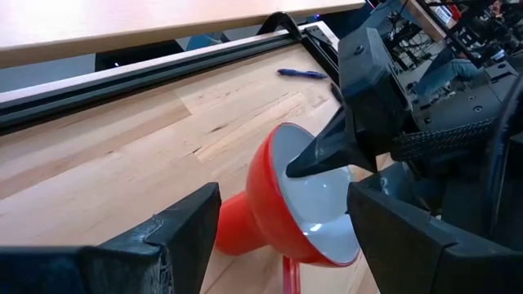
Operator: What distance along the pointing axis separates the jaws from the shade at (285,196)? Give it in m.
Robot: 0.068
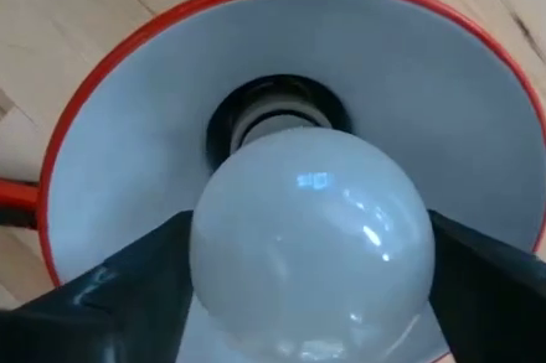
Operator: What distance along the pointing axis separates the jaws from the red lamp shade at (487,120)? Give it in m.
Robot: 0.008
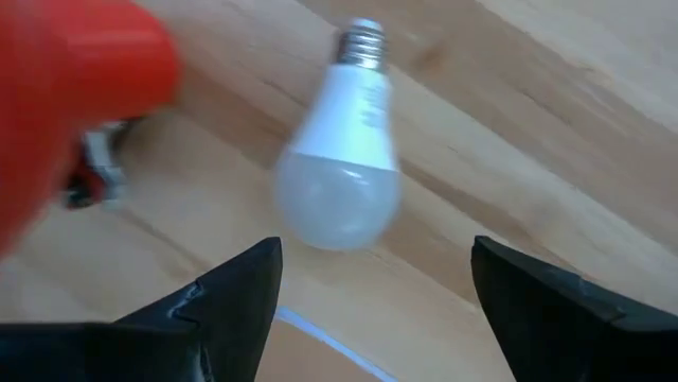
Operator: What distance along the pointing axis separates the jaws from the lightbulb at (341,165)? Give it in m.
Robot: 0.044
